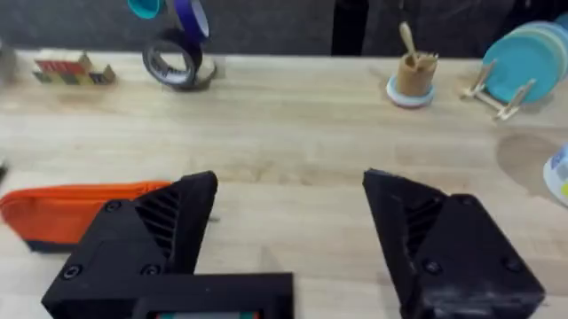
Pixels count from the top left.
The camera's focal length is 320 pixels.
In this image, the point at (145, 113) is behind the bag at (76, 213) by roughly 20.0 cm.
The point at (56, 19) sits 227.3 cm from the camera.
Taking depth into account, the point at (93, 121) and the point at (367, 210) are 50.2 cm apart.
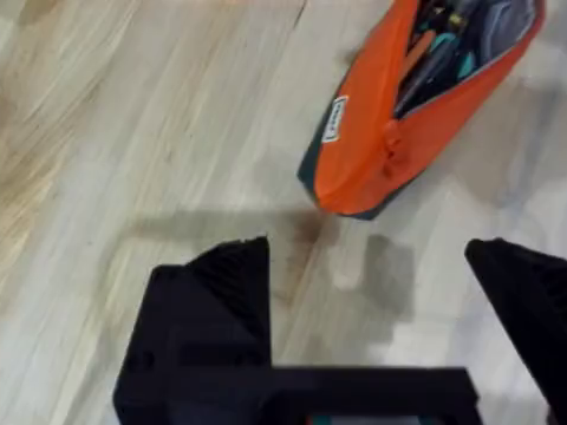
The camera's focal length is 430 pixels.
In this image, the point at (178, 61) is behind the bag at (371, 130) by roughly 9.1 cm.
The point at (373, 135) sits 29.1 cm from the camera.
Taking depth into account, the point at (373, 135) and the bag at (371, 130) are 0.4 cm apart.
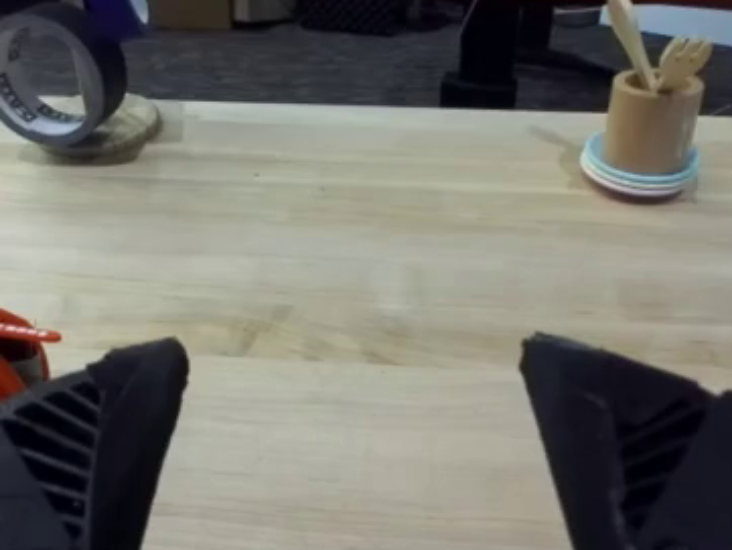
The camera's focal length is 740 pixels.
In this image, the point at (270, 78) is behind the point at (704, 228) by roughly 230.9 cm.
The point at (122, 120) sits 60.1 cm from the camera.
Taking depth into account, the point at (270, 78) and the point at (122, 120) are 230.1 cm apart.
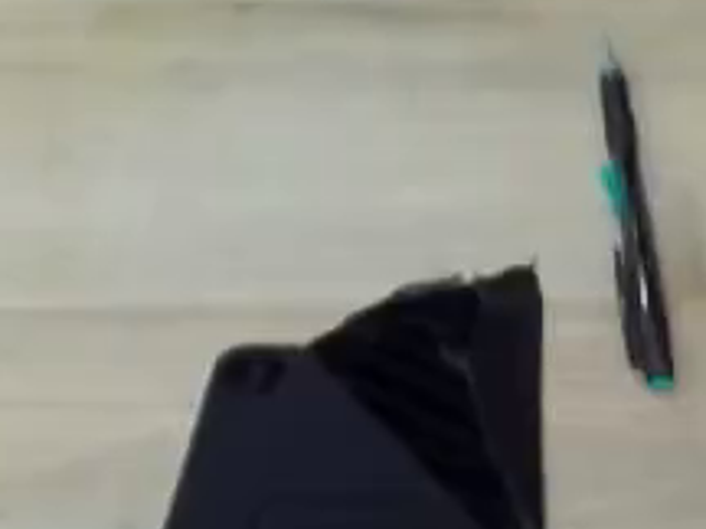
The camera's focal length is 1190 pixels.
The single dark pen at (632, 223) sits 43.7 cm from the camera.
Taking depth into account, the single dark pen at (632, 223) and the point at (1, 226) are 24.1 cm apart.
